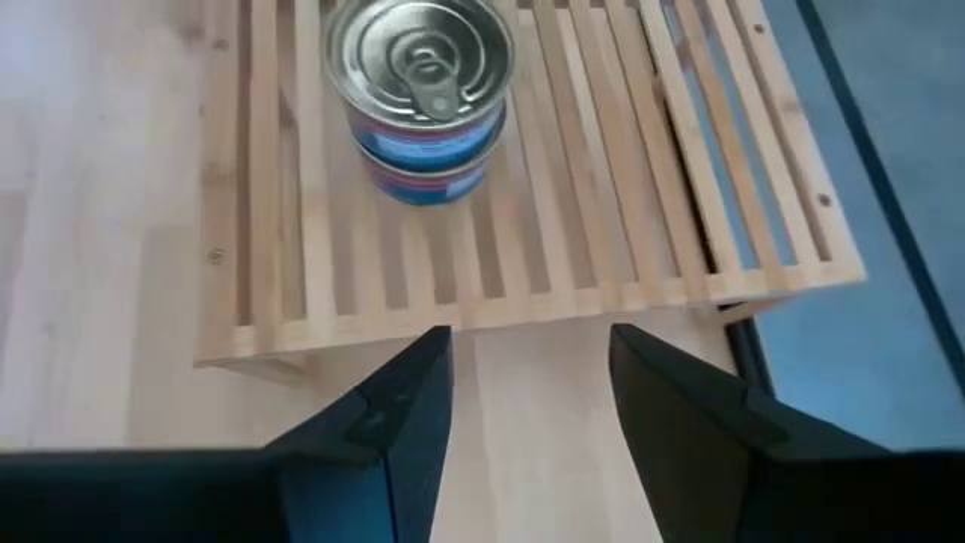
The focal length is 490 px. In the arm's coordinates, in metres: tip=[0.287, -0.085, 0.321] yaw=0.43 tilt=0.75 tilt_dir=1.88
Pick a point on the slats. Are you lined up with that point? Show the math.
Slats: pixel (634, 180)
Going straight down, the gripper lands at: (449, 438)
Offset right in the picture ≈ 0.106 m
Offset up in the picture ≈ 0.149 m
Picture right, in the arm's axes = (cos(yaw), sin(yaw)) = (cos(0.43), sin(0.43)) = (0.909, 0.417)
Picture up, in the arm's axes = (-sin(yaw), cos(yaw)) = (-0.417, 0.909)
Move = offset right × picture right + offset up × picture up = 0.106 × (0.909, 0.417) + 0.149 × (-0.417, 0.909) = (0.034, 0.180) m
New position = tip + move = (0.287, -0.085) + (0.034, 0.180) = (0.321, 0.095) m
Length of the move = √(0.034² + 0.180²) = 0.183 m
Lined up (within 0.02 m)? 0.183 ≥ 0.02, so no
